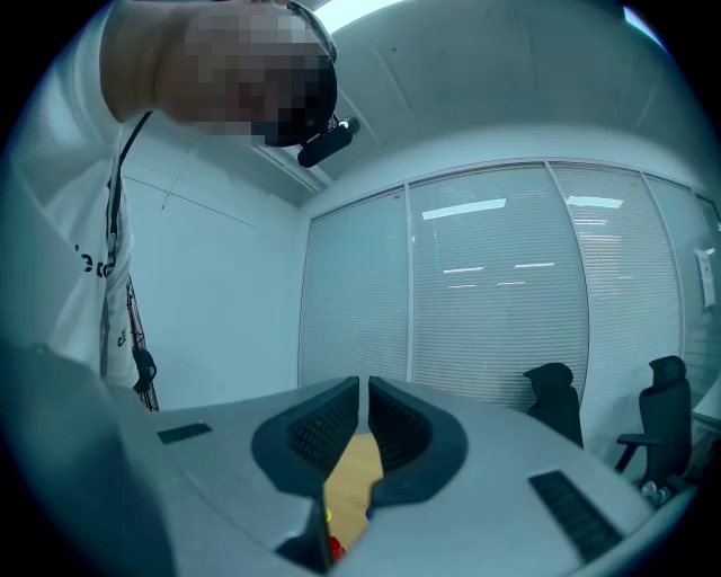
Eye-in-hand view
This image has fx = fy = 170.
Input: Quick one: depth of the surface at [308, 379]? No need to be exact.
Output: 5 feet
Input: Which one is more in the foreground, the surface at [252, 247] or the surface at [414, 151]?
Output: the surface at [414, 151]
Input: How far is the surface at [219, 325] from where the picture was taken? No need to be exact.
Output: 4 feet
